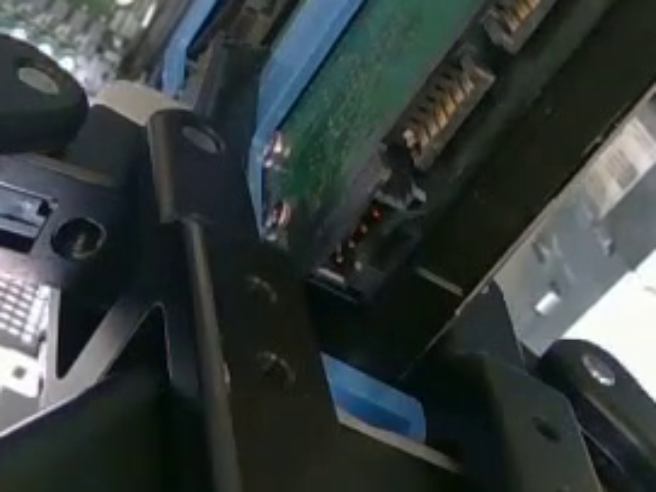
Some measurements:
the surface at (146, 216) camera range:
10.3 centimetres
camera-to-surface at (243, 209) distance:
10.5 centimetres
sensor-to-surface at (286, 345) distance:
8.8 centimetres
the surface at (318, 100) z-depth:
12.4 centimetres
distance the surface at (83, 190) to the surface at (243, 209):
1.8 centimetres
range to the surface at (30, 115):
10.0 centimetres
